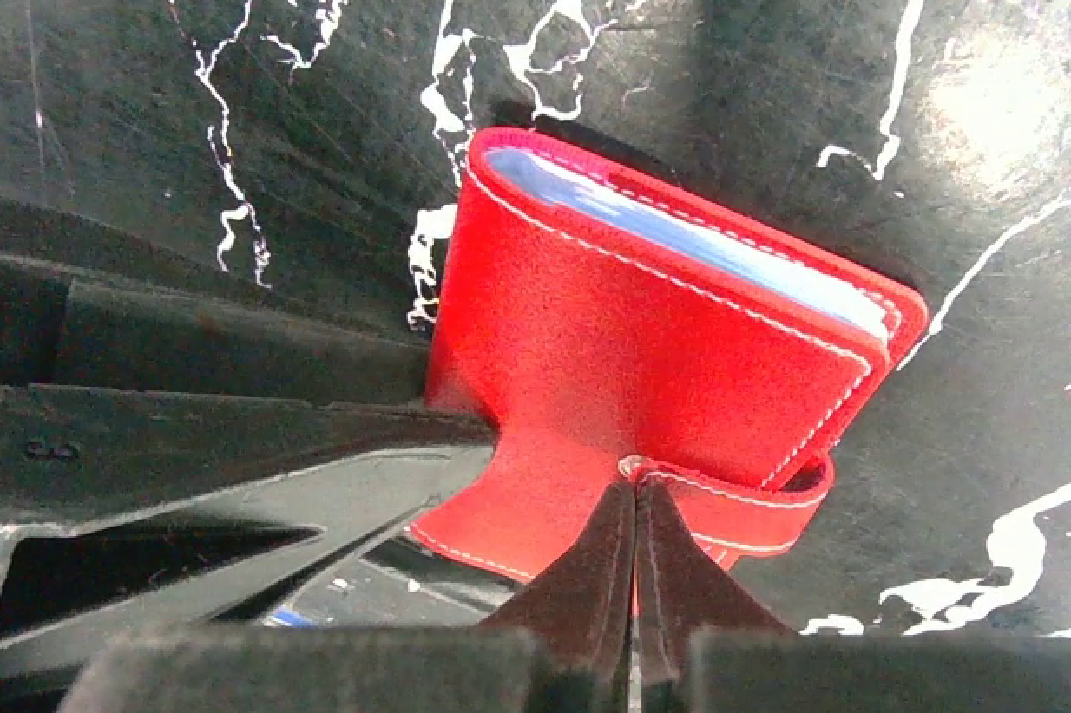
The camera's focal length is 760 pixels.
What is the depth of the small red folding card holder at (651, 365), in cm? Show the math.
True size ≈ 8.0 cm
Edge pixels: (438, 322), (833, 480)
Size in the image = √((833 - 438)² + (480 - 322)²) = 425 px
Depth = focal length × true size / size in the image = 760 × 8.0 / 425 = 14.3 cm
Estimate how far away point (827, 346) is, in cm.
12.0
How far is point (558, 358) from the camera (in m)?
0.134
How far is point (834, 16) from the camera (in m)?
0.100
